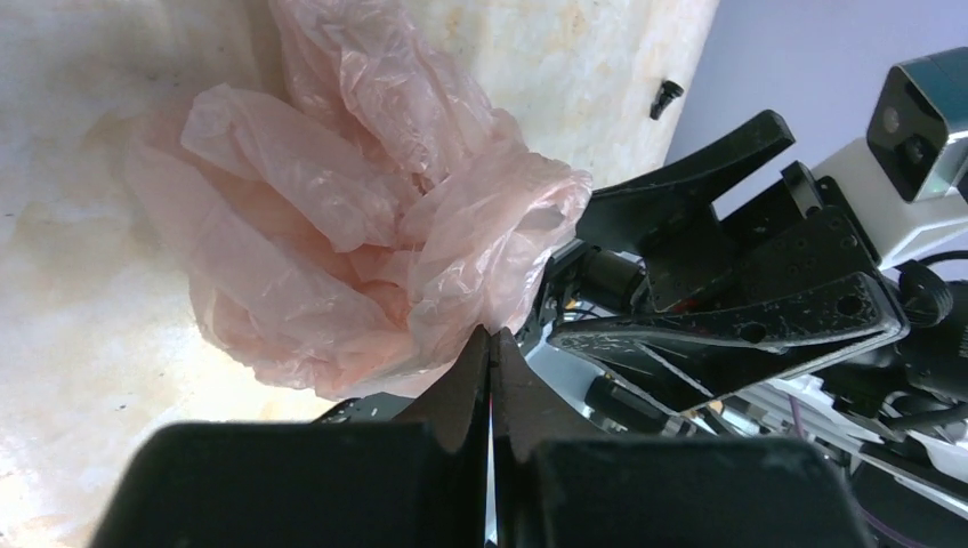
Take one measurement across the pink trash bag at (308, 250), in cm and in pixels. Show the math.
Actual size ≈ 12.4 cm
Edges: (221, 348), (466, 74)
Apparent size = √((466 - 221)² + (348 - 74)²) = 368 px
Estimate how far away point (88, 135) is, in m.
0.138
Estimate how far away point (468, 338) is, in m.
0.135
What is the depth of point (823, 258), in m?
0.202
